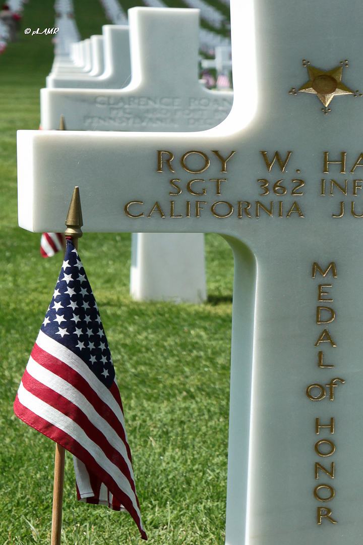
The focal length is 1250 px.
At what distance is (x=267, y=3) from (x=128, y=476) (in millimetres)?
1926

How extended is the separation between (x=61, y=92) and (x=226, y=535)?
7.48 meters

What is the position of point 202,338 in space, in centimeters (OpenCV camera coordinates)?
(20, 63, 1196)

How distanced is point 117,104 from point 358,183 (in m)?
7.72

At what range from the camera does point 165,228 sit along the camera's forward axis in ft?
16.2

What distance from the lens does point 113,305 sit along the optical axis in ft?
45.5

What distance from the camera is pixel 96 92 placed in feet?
40.7

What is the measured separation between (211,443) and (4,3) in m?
69.5

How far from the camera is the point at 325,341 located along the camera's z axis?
17.2 ft

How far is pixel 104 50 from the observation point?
19.4 meters

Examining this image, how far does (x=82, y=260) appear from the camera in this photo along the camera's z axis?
701 inches

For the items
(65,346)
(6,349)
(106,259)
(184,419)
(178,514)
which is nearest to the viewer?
(65,346)

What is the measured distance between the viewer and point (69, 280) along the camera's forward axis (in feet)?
14.9

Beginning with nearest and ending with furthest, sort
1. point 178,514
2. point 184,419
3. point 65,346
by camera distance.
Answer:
point 65,346, point 178,514, point 184,419

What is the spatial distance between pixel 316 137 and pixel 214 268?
12431 millimetres

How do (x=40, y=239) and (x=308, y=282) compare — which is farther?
(x=40, y=239)

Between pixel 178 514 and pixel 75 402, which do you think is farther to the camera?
pixel 178 514

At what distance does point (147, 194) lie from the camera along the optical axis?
4.86m

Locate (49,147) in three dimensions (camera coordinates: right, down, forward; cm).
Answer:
(-49, -47, 469)

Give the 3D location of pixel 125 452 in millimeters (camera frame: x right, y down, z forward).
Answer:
(-215, 696, 4826)

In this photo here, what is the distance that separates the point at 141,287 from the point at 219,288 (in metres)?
1.67

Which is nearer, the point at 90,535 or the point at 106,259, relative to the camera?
the point at 90,535

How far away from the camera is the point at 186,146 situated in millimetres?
4926
